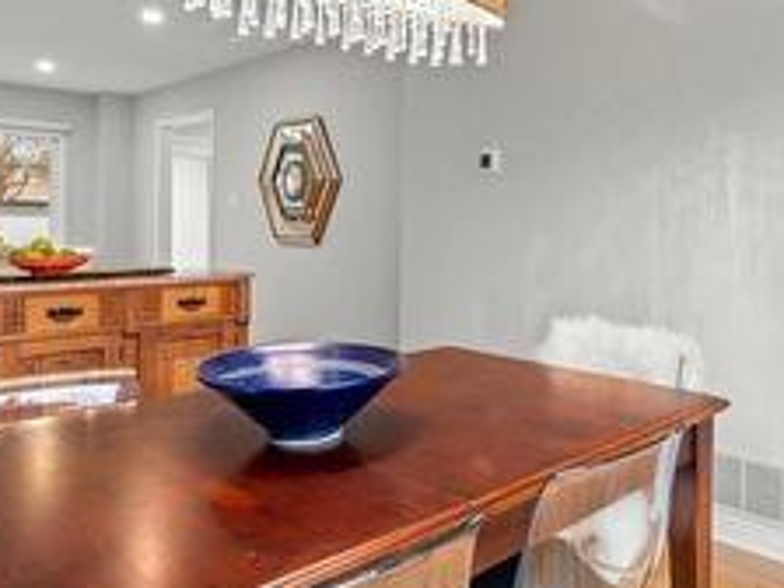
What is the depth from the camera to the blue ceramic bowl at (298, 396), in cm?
128.9
